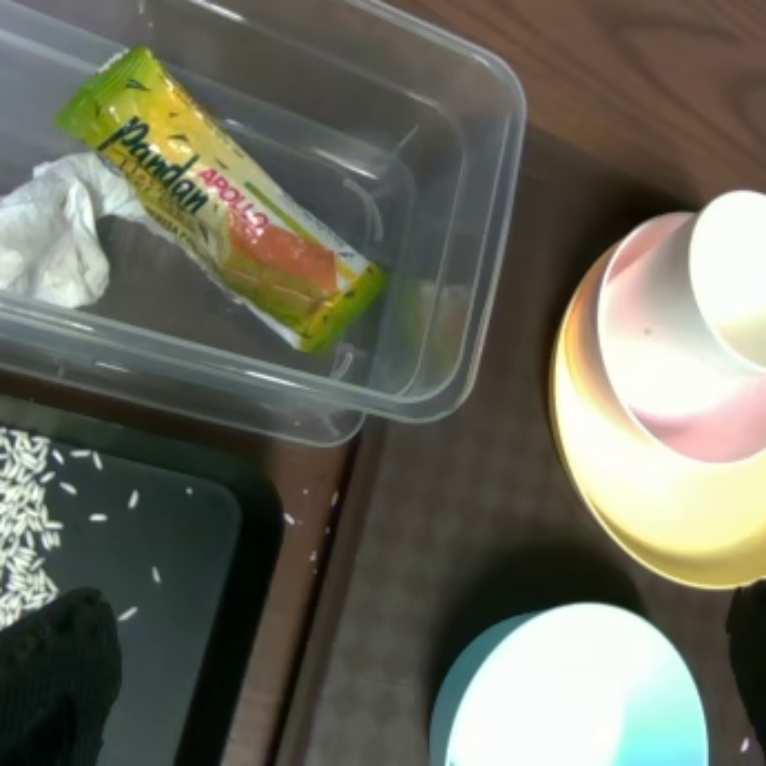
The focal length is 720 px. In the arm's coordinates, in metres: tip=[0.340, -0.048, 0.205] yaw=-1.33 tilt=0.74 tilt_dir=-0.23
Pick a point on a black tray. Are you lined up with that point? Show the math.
Black tray: pixel (200, 532)
Where the gripper would land, going straight down: (214, 544)
Gap right in the image: about -0.006 m
Gap up in the image: about 0.005 m
Image right, in the arm's axes = (cos(yaw), sin(yaw)) = (cos(-1.33), sin(-1.33)) = (0.238, -0.971)
Image up, in the arm's axes = (-sin(yaw), cos(yaw)) = (0.971, 0.238)
Move = gap right * image right + gap up * image up = -0.006 * (0.238, -0.971) + 0.005 * (0.971, 0.238) = (0.003, 0.007) m
Goal = tip + move = (0.340, -0.048) + (0.003, 0.007) = (0.343, -0.041) m
Length of the move = sqrt(0.003^2 + 0.007^2) = 0.008 m
Lined up (within 0.02 m)? 0.008 < 0.02, so yes
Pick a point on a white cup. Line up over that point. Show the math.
White cup: pixel (716, 322)
Where the gripper would land, going straight down: (214, 544)
Gap right in the image: about 0.182 m
Gap up in the image: about 0.090 m
Image right, in the arm's axes = (cos(yaw), sin(yaw)) = (cos(-1.33), sin(-1.33)) = (0.238, -0.971)
Image up, in the arm's axes = (-sin(yaw), cos(yaw)) = (0.971, 0.238)
Move = gap right * image right + gap up * image up = 0.182 * (0.238, -0.971) + 0.090 * (0.971, 0.238) = (0.131, -0.155) m
Goal = tip + move = (0.340, -0.048) + (0.131, -0.155) = (0.471, -0.203) m
Length of the move = sqrt(0.131^2 + (-0.155)^2) = 0.203 m
Lined up before the move (within 0.02 m)? 0.203 >= 0.02, so no
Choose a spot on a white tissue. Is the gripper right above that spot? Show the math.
White tissue: pixel (27, 249)
Where the gripper would land, going straight down: (214, 544)
Gap right in the image: about -0.074 m
Gap up in the image: about 0.102 m
Image right, in the arm's axes = (cos(yaw), sin(yaw)) = (cos(-1.33), sin(-1.33)) = (0.238, -0.971)
Image up, in the arm's axes = (-sin(yaw), cos(yaw)) = (0.971, 0.238)
Move = gap right * image right + gap up * image up = -0.074 * (0.238, -0.971) + 0.102 * (0.971, 0.238) = (0.081, 0.096) m
Goal = tip + move = (0.340, -0.048) + (0.081, 0.096) = (0.421, 0.048) m
Length of the move = sqrt(0.081^2 + 0.096^2) = 0.126 m
Lined up (within 0.02 m)? 0.126 >= 0.02, so no
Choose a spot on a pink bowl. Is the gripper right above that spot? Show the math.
Pink bowl: pixel (716, 415)
Where the gripper would land, going straight down: (214, 544)
Gap right in the image: about 0.234 m
Gap up in the image: about 0.061 m
Image right, in the arm's axes = (cos(yaw), sin(yaw)) = (cos(-1.33), sin(-1.33)) = (0.238, -0.971)
Image up, in the arm's axes = (-sin(yaw), cos(yaw)) = (0.971, 0.238)
Move = gap right * image right + gap up * image up = 0.234 * (0.238, -0.971) + 0.061 * (0.971, 0.238) = (0.115, -0.213) m
Goal = tip + move = (0.340, -0.048) + (0.115, -0.213) = (0.455, -0.261) m
Length of the move = sqrt(0.115^2 + (-0.213)^2) = 0.242 m
Lined up (within 0.02 m)? 0.242 >= 0.02, so no
